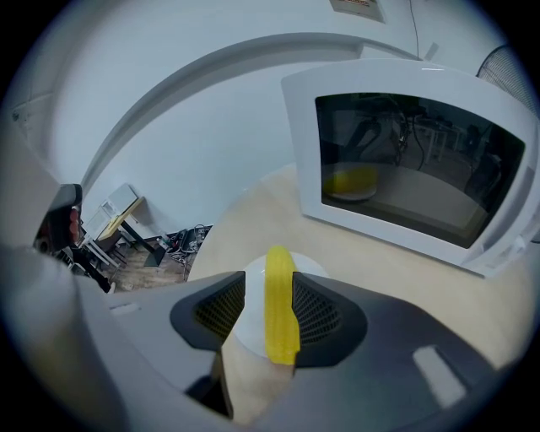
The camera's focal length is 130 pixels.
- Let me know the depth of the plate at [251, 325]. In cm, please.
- Close to 13.7 cm.
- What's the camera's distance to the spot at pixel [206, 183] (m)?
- That's 1.129 m.
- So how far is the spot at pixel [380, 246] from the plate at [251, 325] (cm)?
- It's about 24.0 cm.
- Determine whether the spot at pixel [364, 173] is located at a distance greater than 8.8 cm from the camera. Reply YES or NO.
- YES.
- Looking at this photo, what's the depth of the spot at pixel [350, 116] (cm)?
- It's about 11.2 cm away.
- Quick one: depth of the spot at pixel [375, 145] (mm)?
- 114 mm or so.
